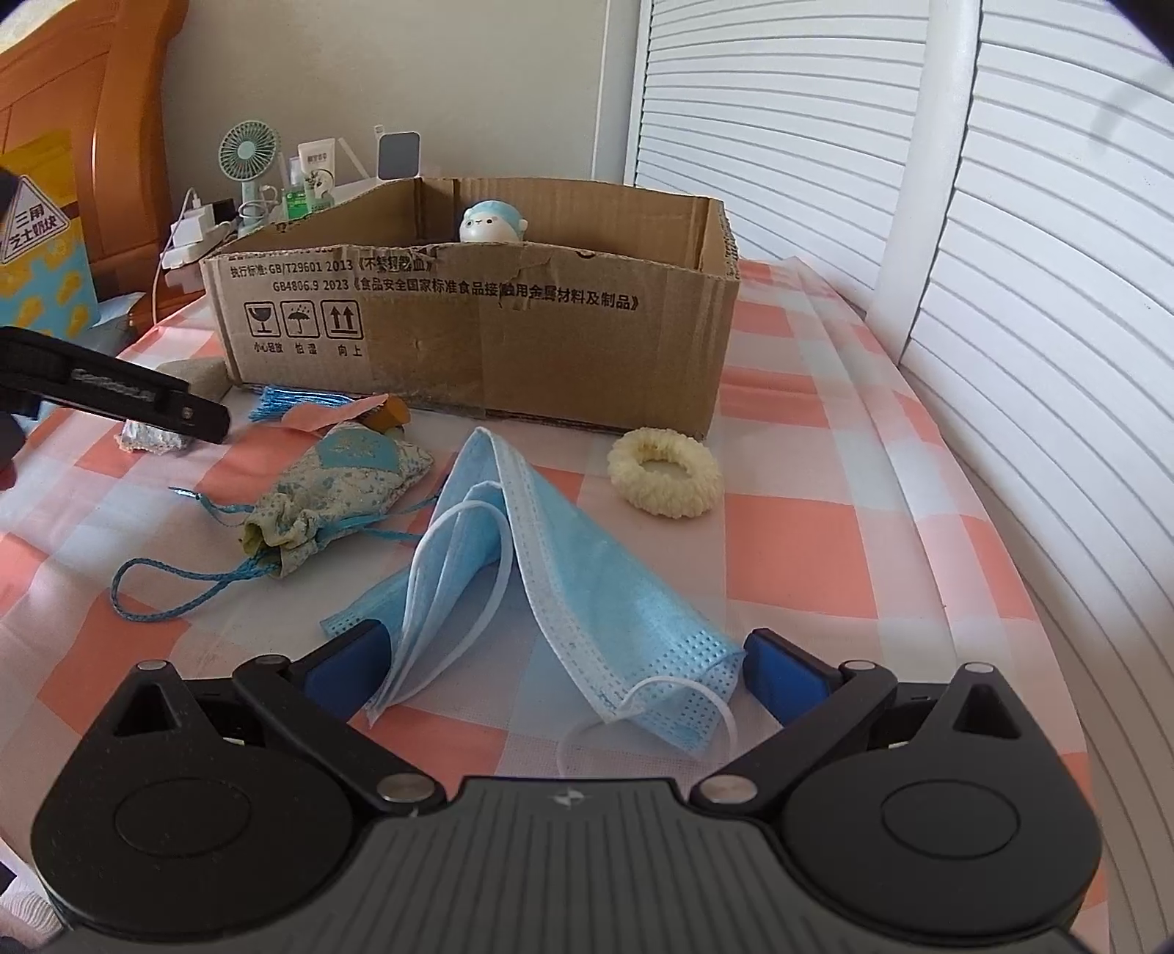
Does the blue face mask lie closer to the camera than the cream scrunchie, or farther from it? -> closer
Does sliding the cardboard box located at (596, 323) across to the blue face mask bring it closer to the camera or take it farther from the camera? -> closer
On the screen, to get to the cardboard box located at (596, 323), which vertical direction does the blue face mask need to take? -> up
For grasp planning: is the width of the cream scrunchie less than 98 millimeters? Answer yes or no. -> Yes.
